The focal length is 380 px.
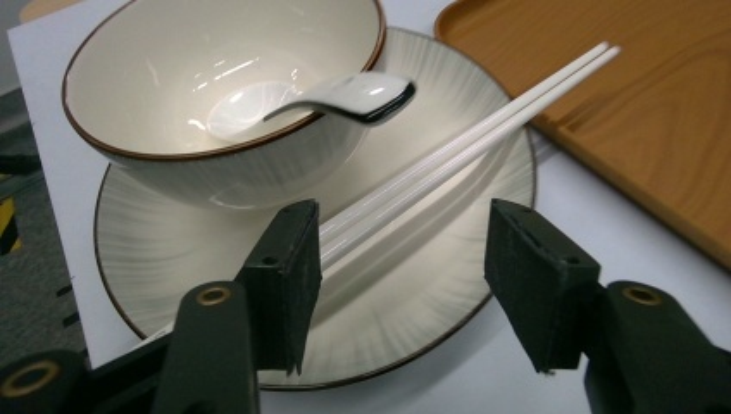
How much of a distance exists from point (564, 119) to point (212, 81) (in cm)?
17.3

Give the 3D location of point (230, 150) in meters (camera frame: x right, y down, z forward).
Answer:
(-0.037, -0.016, 0.103)

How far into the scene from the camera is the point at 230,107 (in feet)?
0.587

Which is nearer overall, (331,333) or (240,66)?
(331,333)

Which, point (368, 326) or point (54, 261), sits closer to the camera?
point (368, 326)

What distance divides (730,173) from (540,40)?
0.115m

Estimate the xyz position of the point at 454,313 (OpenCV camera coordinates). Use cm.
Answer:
(2.9, 3.5, 12.3)

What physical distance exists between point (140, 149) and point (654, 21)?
0.281 metres

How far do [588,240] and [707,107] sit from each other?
0.331 feet

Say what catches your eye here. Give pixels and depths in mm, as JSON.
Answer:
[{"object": "white chopsticks", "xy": [457, 150], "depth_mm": 152}, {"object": "bowl", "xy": [173, 163], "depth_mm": 104}, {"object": "plate", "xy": [173, 259], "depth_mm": 158}]

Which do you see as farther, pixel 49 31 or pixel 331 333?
pixel 49 31

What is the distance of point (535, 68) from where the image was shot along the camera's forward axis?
20.8 centimetres

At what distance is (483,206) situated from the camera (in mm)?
157

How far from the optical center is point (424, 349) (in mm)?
113

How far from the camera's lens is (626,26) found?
0.218m

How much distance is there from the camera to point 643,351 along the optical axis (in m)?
0.053

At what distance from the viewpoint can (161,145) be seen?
0.497ft

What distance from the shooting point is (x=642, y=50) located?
0.680 feet
